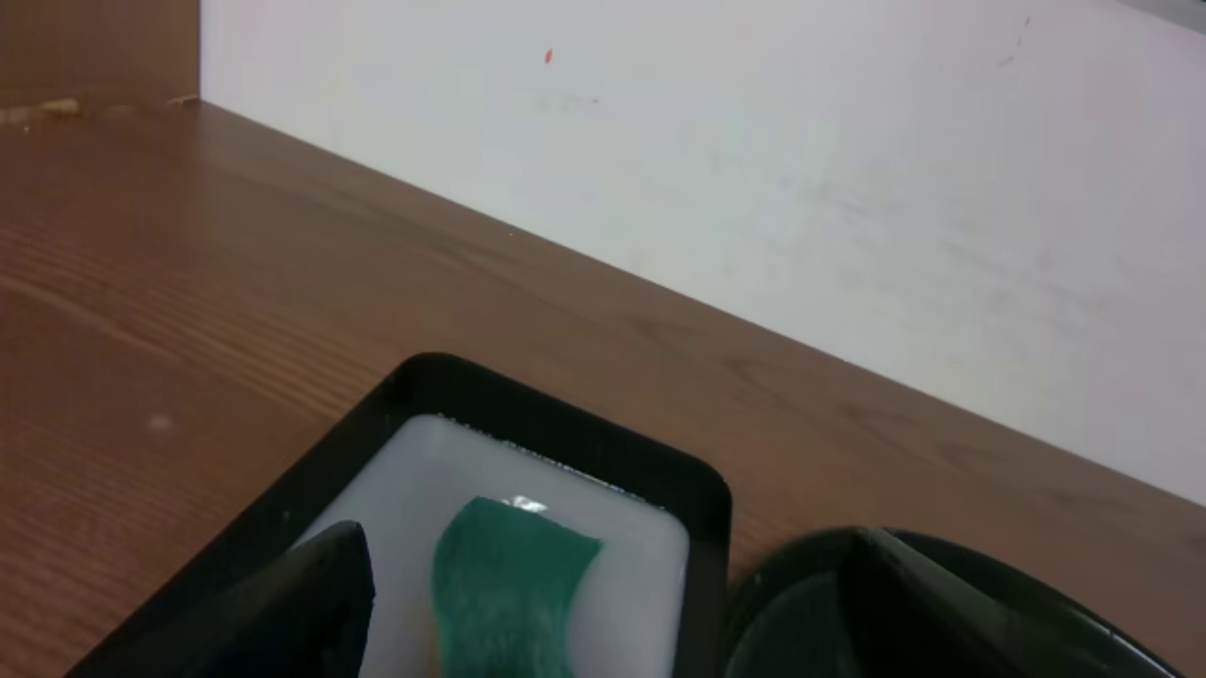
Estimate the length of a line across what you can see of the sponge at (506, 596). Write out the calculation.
Real size: about 5.6 cm
Edge pixels: (432, 580), (569, 610)
Size in pixels = sqrt((569 - 432)^2 + (610 - 580)^2) = 140 px
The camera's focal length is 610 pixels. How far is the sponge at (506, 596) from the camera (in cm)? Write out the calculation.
Distance = focal length * real size / size in pixels = 610 * 5.6 / 140 = 24.4 cm
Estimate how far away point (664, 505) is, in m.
0.346
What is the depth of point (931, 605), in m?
0.072
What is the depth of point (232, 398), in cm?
31.5
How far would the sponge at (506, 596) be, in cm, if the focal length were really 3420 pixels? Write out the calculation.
Distance = focal length * real size / size in pixels = 3420 * 5.6 / 140 = 136.8 cm
